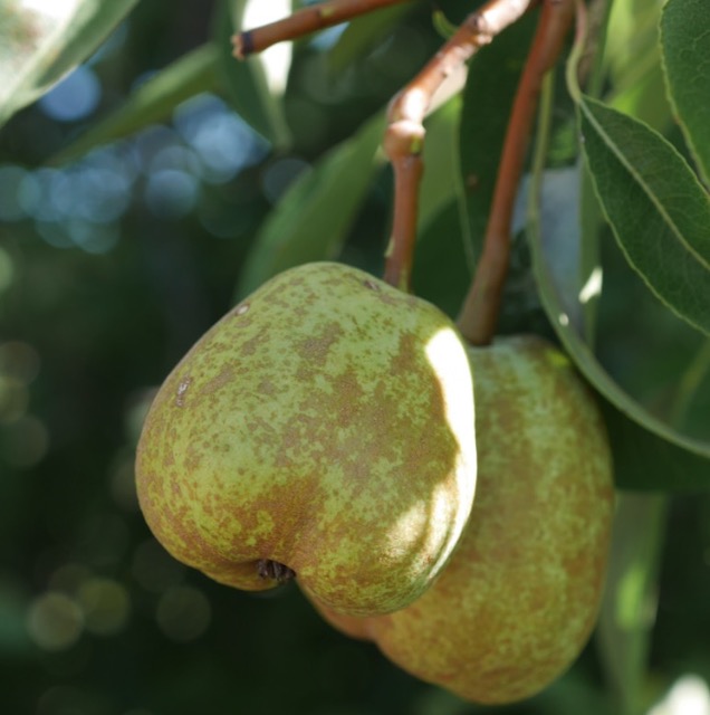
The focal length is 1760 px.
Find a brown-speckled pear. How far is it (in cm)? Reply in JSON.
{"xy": [515, 537], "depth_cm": 39.1}
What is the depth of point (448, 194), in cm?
53.7
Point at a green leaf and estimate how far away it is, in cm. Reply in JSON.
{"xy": [651, 209], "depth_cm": 37.6}
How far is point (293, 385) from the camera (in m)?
0.34
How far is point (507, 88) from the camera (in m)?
0.46
